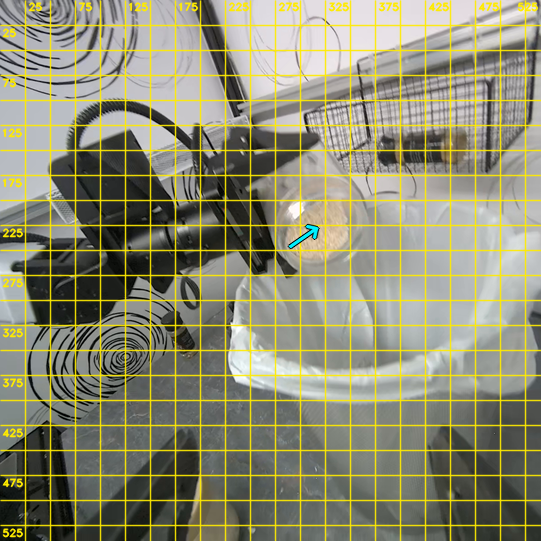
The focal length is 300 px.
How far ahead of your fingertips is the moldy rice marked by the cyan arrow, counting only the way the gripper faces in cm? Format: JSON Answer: {"answer_cm": 17.5}
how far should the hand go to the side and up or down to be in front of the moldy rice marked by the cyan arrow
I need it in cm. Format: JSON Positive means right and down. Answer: {"right_cm": -0.1, "down_cm": -0.4}
